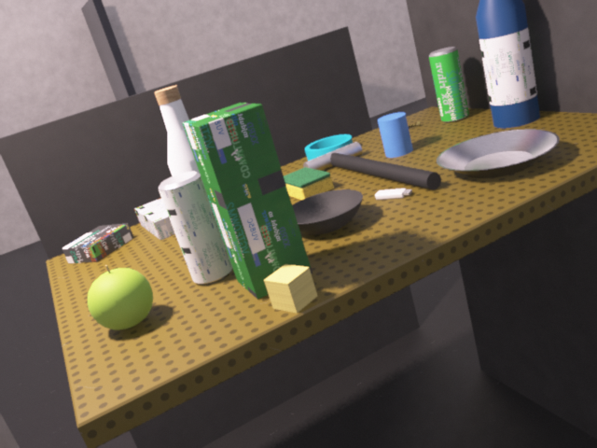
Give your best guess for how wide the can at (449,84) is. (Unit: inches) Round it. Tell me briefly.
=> Side to side, the width of the can at (449,84) is about 2 inches.
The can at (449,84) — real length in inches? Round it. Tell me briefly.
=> In the real world, the longest dimension of the can at (449,84) is about 5 inches.
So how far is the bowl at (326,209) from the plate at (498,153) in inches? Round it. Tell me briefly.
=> As the crow flies, the bowl at (326,209) to the plate at (498,153) is 11 inches.
